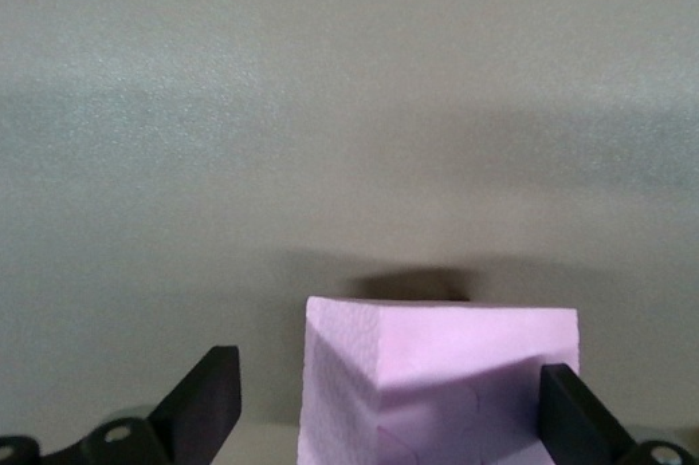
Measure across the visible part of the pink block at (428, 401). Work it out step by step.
Physical size ~ 7.2 cm
Edge pixels: (303, 397), (535, 405)
Apparent size = sqrt((535 - 303)**2 + (405 - 397)**2) = 232 px
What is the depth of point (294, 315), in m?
0.198
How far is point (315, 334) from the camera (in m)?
0.165
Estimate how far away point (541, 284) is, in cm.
19.9
